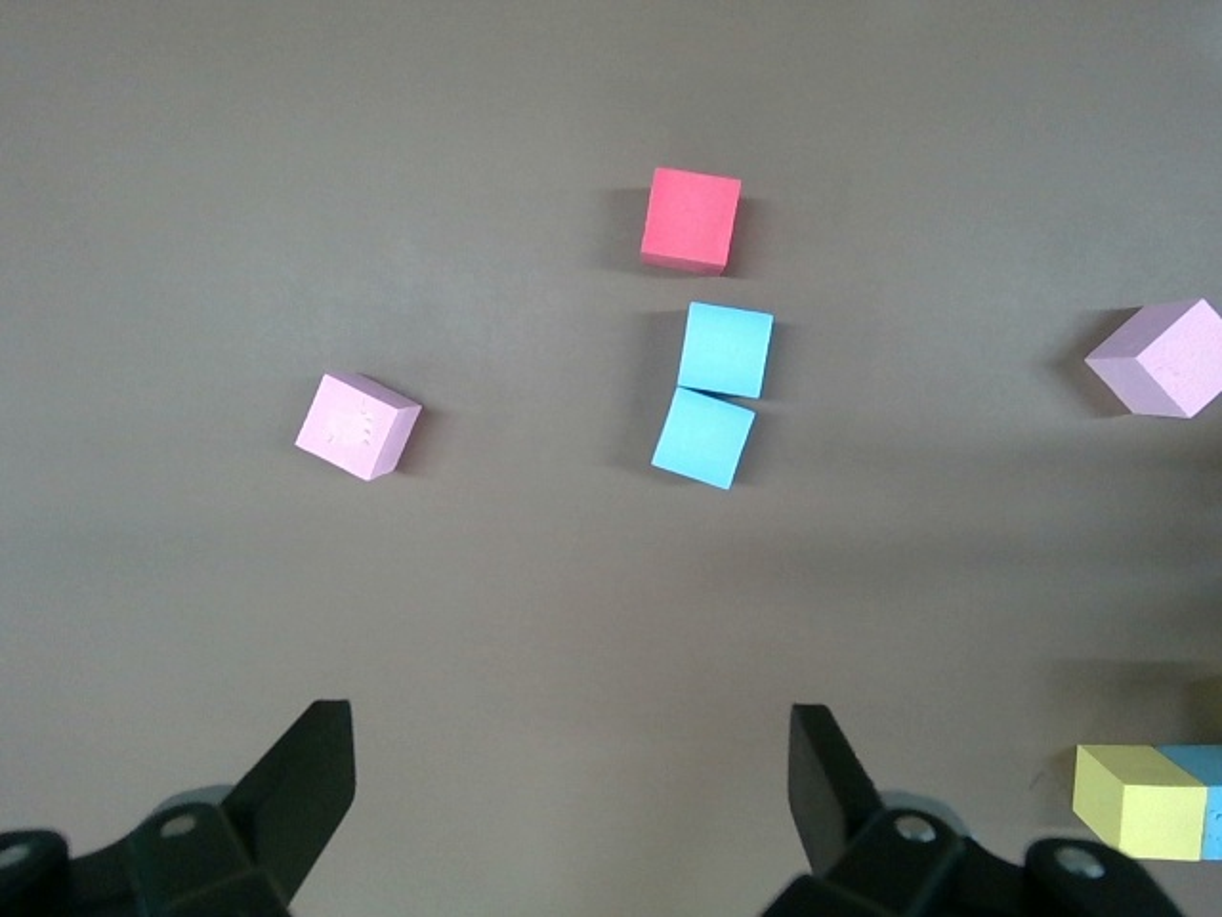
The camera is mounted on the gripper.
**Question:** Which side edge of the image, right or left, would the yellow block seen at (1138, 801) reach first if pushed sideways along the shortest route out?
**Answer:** right

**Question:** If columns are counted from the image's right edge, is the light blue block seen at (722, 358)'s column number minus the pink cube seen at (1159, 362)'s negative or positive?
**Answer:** positive

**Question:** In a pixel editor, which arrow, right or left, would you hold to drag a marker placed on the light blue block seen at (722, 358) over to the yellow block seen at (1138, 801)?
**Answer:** right

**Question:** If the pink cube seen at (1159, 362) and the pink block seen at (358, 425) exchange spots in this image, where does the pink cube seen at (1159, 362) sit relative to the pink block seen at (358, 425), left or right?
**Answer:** left

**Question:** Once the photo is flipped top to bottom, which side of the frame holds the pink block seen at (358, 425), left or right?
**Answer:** left

